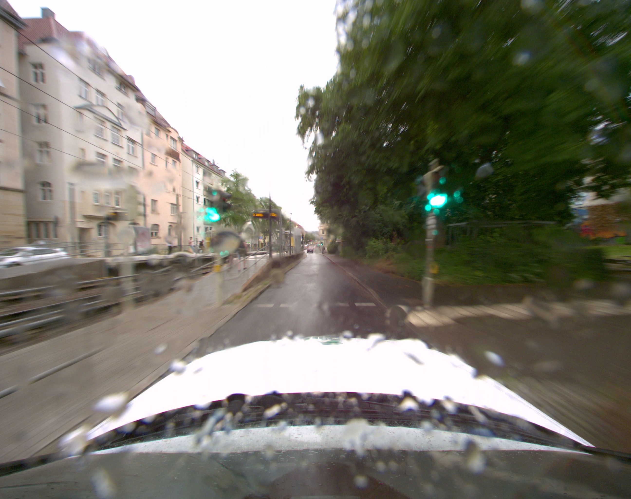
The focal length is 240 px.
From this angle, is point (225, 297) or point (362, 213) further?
point (362, 213)

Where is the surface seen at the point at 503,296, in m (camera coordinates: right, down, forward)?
(5.00, 1.31, 6.44)

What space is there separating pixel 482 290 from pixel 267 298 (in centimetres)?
664

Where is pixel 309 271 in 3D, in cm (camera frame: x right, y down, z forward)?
(-71, 153, 1598)

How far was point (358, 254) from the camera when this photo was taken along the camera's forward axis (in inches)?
1052

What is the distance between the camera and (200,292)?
741 cm

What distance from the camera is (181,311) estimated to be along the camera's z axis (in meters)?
5.73

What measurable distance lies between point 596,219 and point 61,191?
54.4m

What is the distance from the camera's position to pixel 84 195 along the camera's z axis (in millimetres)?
22549

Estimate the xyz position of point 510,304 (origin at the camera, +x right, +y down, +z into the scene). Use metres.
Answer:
(4.53, 1.32, 5.62)

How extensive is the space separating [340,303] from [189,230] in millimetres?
42695

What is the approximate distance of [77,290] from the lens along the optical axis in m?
8.92

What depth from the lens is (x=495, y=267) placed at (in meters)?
8.77

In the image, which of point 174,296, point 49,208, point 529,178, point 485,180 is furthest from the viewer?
point 49,208

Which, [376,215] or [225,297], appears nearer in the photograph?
[225,297]

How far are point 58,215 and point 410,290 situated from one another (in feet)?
98.6

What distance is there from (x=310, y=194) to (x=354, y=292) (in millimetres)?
6988

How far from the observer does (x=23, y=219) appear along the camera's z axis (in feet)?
59.4

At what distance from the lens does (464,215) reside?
20255mm

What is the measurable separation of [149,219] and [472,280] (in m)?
36.7

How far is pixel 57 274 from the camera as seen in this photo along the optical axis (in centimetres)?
1057

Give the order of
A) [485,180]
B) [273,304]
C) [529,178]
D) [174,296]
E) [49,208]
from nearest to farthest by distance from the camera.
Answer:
[273,304] → [174,296] → [485,180] → [529,178] → [49,208]

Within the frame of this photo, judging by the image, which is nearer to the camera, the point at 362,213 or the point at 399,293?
the point at 399,293
